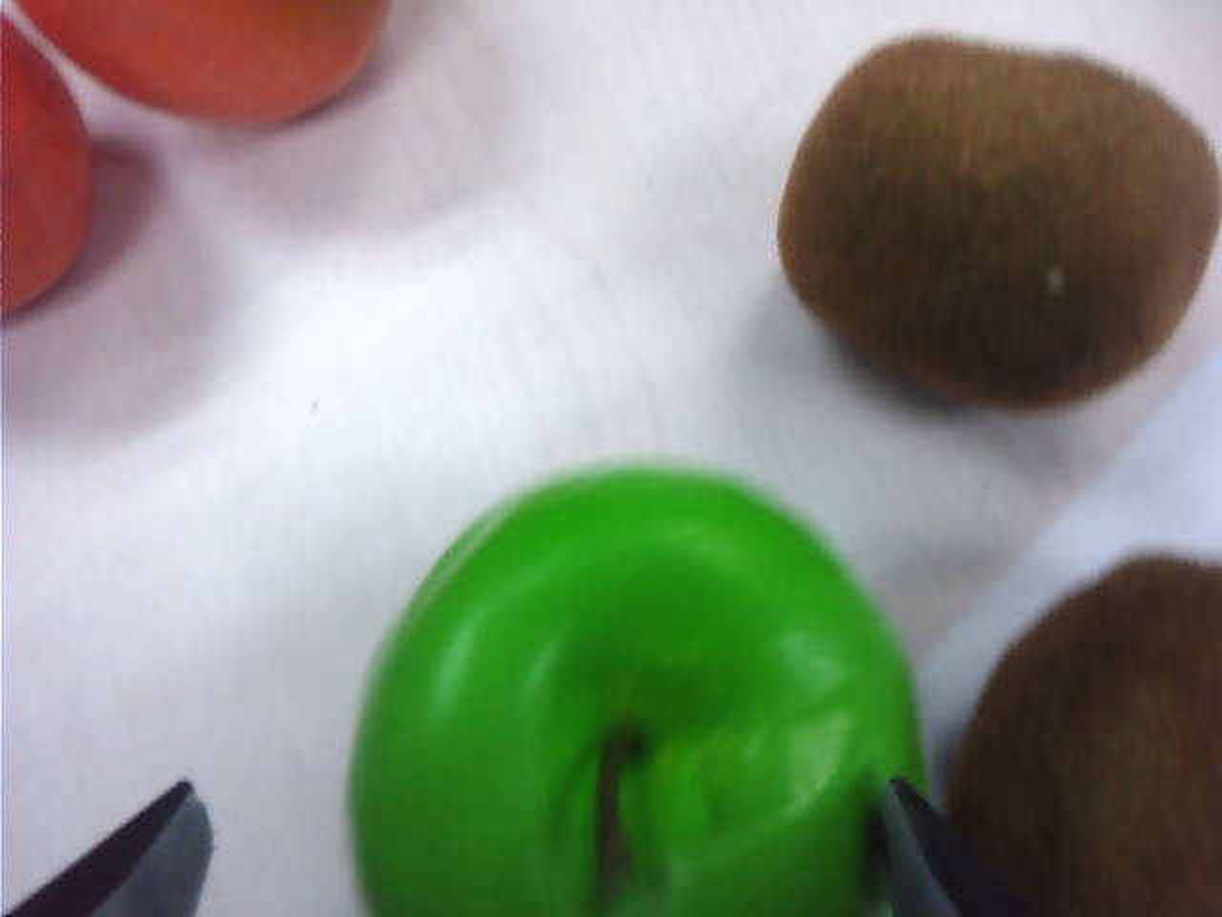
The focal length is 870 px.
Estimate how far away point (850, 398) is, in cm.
18.0
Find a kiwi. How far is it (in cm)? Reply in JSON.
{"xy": [1001, 218], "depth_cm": 13.4}
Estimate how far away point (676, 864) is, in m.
0.098
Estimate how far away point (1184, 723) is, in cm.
11.7
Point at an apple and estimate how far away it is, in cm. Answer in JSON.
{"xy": [642, 698], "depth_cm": 10.6}
